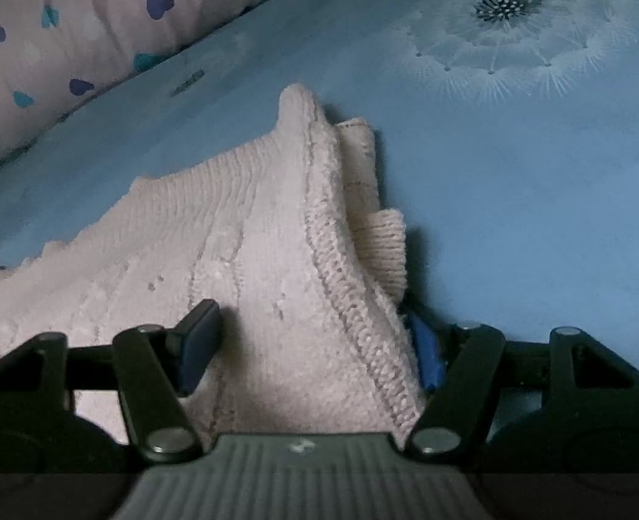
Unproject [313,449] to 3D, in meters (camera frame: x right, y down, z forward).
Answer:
(-0.001, 0.027, 0.060)

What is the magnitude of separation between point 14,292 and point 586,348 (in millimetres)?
285

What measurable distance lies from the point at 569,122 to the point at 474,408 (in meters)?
0.152

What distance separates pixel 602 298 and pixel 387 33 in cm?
26.2

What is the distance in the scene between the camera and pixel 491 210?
0.529 feet

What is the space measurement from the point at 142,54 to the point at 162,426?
0.667 metres

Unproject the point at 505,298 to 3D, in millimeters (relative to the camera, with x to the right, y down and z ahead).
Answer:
(59, 13, 136)

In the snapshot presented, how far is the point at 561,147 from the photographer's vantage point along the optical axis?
0.530 ft

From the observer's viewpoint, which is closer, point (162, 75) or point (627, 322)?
point (627, 322)

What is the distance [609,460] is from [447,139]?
0.173 metres

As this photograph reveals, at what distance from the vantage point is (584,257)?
0.129 m

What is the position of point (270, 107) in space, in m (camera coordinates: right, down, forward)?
(-0.034, -0.105, 0.302)

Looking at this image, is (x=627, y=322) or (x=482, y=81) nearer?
(x=627, y=322)

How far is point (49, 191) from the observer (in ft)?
1.489

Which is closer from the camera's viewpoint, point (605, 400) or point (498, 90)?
point (605, 400)

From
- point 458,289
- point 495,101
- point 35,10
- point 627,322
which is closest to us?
point 627,322

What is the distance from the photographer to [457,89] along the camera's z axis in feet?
0.727

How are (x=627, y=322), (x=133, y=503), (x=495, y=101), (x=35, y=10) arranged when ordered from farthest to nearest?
(x=35, y=10) > (x=495, y=101) > (x=627, y=322) > (x=133, y=503)

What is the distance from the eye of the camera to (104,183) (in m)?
0.370

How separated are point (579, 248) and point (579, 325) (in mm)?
29

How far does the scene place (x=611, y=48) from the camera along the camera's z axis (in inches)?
7.09

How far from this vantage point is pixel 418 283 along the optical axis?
157mm

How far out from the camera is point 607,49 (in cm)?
18.2
